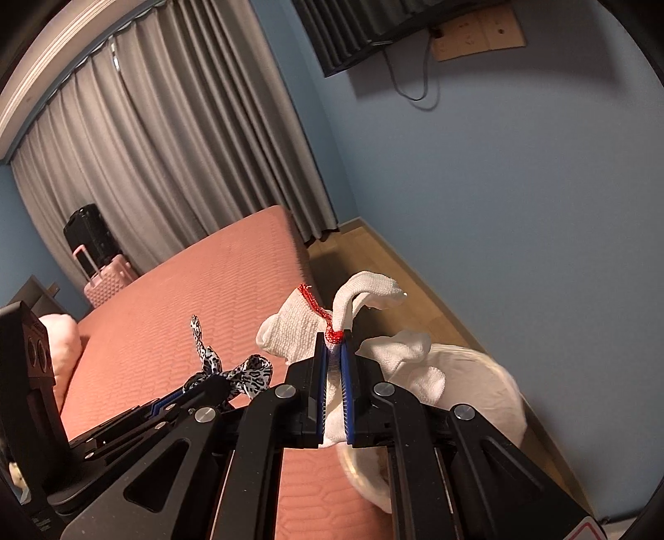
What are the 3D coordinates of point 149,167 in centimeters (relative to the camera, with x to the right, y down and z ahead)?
(-122.1, -74.4, 127.3)

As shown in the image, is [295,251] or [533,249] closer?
[533,249]

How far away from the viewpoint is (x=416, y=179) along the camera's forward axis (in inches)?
32.55

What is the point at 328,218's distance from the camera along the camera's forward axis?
1.853m

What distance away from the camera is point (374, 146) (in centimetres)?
101.1

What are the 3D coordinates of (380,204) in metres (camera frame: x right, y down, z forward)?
(0.252, -0.387, 1.282)

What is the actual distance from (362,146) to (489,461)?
50.86 inches

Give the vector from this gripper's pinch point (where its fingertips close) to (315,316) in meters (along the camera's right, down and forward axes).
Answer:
(-0.010, -0.016, 0.008)

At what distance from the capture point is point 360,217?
6.045 feet

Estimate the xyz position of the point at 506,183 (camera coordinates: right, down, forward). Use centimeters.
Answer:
(37.8, -20.6, 43.4)

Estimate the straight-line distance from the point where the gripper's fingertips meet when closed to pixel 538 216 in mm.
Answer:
515

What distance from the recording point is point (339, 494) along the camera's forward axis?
0.788 ft

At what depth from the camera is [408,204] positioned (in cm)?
98.6

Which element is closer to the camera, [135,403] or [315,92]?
[135,403]

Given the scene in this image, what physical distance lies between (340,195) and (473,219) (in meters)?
1.255

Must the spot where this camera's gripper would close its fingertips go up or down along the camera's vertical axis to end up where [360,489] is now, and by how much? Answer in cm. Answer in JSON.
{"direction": "down", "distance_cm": 20.8}

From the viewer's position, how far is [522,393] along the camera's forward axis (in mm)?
609

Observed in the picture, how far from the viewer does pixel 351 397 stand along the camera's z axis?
0.080 metres

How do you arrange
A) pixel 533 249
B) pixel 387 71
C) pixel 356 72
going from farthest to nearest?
pixel 356 72, pixel 387 71, pixel 533 249

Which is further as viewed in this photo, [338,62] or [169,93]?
[169,93]

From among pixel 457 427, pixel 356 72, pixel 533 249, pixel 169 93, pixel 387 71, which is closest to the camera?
pixel 457 427

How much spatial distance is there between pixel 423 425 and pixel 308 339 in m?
0.082

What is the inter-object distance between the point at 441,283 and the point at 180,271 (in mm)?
1128

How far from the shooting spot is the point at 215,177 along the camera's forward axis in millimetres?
1476

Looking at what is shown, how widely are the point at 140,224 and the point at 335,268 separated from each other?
1.440 meters

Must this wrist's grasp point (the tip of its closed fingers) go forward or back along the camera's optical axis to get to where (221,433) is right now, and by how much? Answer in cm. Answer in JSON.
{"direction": "back", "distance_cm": 6.4}

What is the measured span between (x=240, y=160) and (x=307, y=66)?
2.495 ft
